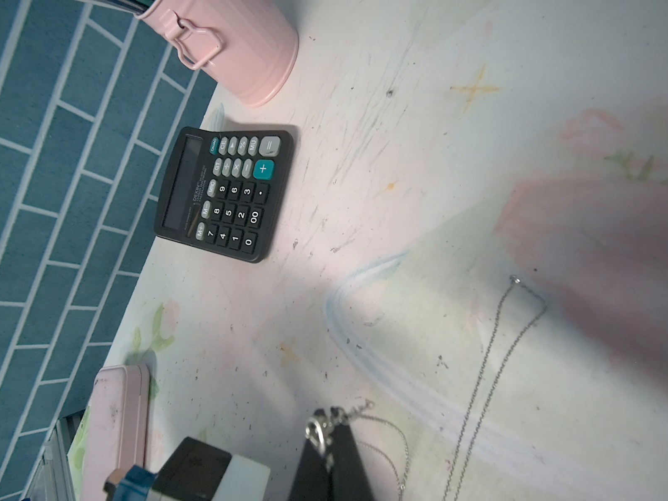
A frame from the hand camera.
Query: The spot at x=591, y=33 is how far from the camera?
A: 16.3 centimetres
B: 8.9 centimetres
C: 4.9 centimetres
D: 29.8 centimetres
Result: A
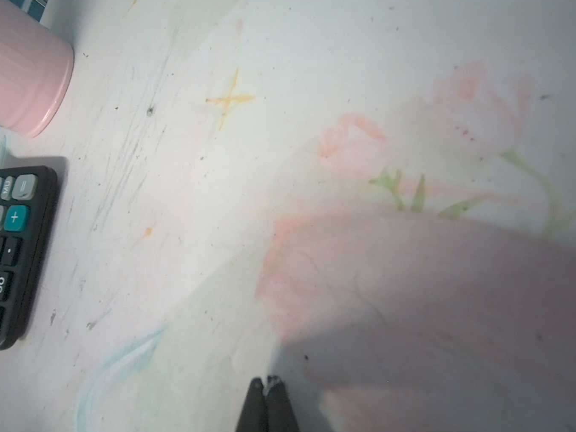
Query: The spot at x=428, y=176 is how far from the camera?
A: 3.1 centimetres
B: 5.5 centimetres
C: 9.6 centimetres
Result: C
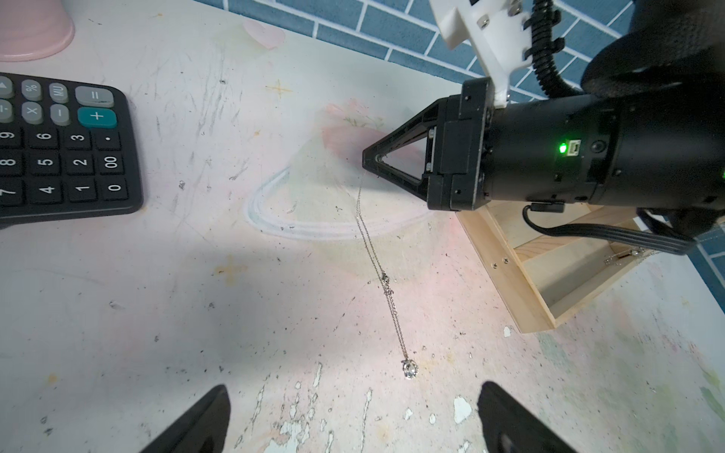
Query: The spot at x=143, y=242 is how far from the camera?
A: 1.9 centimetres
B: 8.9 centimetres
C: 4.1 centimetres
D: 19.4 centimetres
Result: D
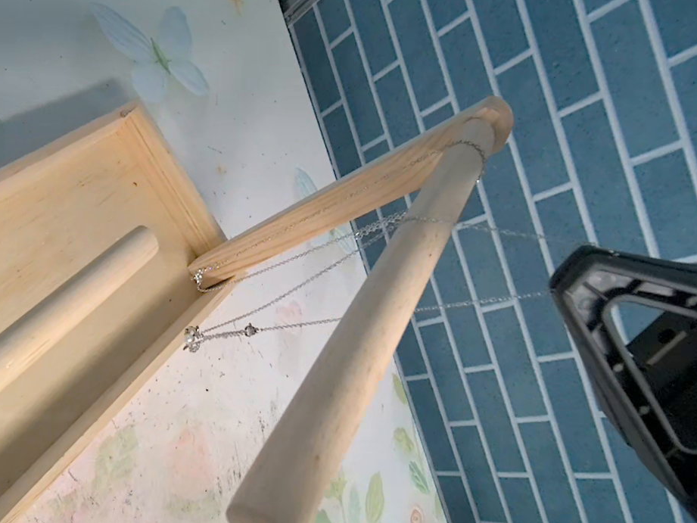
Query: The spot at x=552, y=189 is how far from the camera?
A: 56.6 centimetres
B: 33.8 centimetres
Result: A
